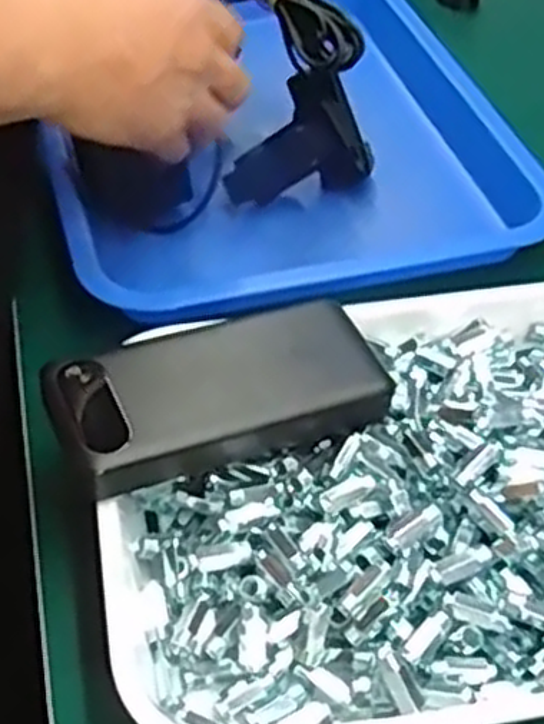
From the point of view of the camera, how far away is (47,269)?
23.24 inches

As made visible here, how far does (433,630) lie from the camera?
1.260 ft

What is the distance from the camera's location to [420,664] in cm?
38.1

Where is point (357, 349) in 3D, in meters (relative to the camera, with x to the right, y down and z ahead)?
(0.042, -0.005, 0.467)

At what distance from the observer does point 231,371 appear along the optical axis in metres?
0.449

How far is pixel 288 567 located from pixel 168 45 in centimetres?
25.2

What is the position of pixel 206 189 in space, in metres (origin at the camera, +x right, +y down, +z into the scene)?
(-0.042, -0.110, 0.624)

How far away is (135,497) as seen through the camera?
17.76 inches

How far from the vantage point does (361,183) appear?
0.656m

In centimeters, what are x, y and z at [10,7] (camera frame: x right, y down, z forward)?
(-10.3, -13.8, 38.7)

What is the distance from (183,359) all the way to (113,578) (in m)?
0.111

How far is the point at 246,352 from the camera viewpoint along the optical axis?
457 mm

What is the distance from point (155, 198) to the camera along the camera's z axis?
619 millimetres

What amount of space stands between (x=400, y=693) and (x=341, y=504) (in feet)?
0.306

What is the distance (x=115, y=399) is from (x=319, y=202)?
0.907ft

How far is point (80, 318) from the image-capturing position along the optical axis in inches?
23.58
